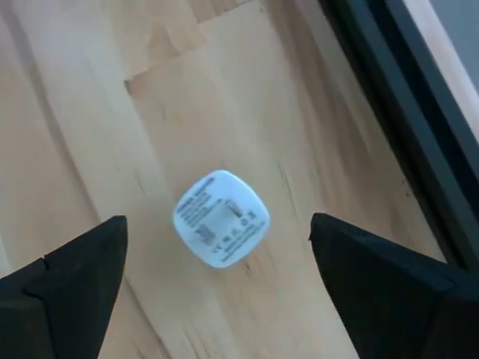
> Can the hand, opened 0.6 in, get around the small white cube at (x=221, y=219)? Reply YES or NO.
NO
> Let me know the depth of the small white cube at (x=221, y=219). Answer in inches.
4.4 in
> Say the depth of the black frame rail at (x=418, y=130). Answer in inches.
4.9 in
